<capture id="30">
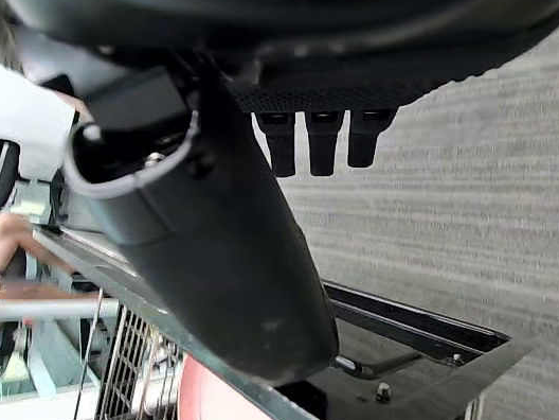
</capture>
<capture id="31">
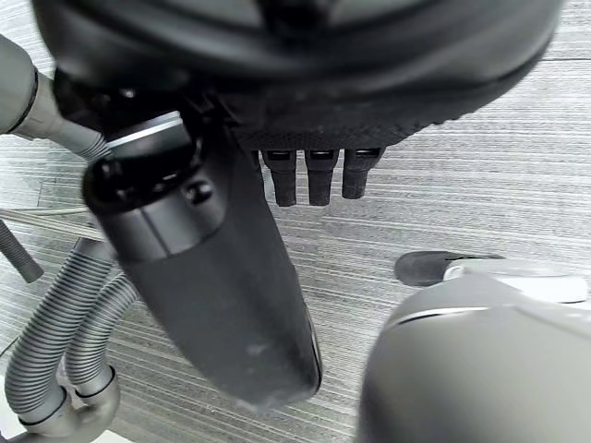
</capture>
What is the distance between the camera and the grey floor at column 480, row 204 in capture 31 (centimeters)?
56.6
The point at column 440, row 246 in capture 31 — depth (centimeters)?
57.8
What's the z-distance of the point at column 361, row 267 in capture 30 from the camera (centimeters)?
77.4
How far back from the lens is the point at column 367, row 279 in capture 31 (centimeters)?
61.1
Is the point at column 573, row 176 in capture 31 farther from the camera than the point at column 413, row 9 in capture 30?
Yes.
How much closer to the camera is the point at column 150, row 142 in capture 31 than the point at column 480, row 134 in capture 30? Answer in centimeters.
57.1
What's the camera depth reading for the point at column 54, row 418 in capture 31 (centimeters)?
32.4
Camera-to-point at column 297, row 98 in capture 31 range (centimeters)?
5.0
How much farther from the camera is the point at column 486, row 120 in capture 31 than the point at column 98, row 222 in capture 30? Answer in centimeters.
53.2
